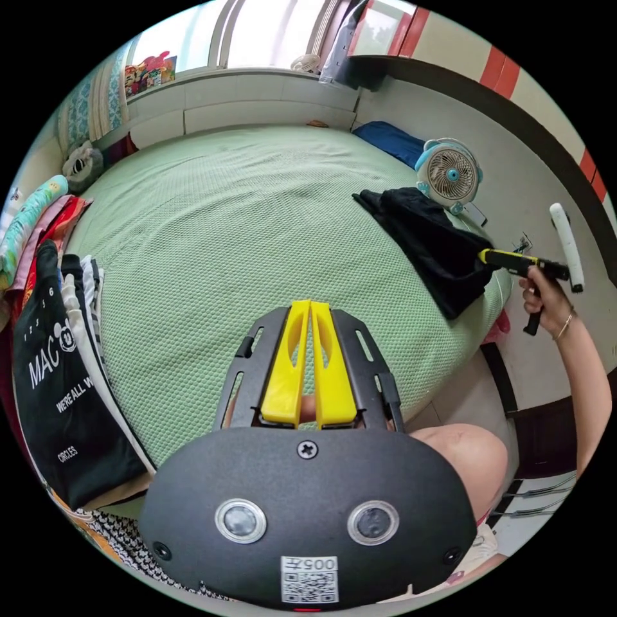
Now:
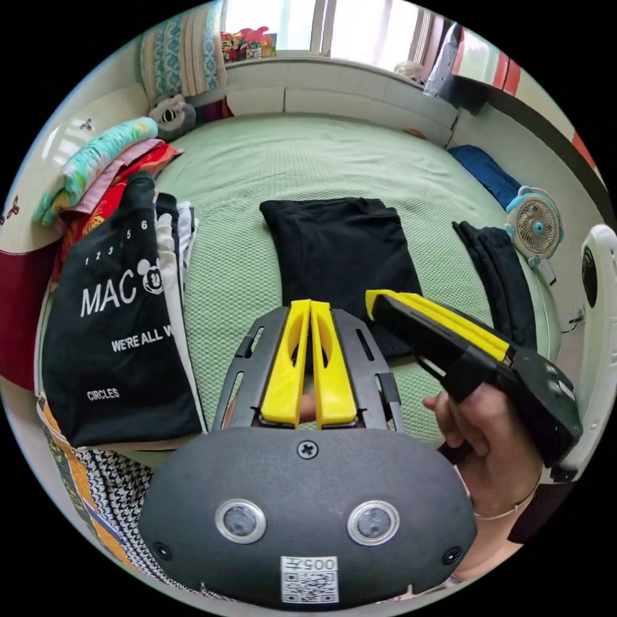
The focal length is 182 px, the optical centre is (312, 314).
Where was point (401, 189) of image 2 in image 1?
[294, 179]
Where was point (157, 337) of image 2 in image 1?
[81, 390]
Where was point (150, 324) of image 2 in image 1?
[74, 380]
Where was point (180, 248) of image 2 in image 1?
[87, 302]
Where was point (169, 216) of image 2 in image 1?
[71, 276]
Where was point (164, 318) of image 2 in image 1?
[82, 372]
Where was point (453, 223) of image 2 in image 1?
[353, 195]
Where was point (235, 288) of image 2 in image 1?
[138, 326]
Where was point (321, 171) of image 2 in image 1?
[211, 185]
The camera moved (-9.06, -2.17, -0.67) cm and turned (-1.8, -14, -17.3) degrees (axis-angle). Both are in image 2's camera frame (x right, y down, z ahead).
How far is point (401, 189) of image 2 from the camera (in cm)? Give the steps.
Match in image 1: (294, 179)
Lens distortion: too large to triangulate
Depth ≈ 42.8 cm
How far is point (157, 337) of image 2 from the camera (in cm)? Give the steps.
Match in image 1: (81, 390)
Lens distortion: too large to triangulate
Depth ≈ 17.2 cm
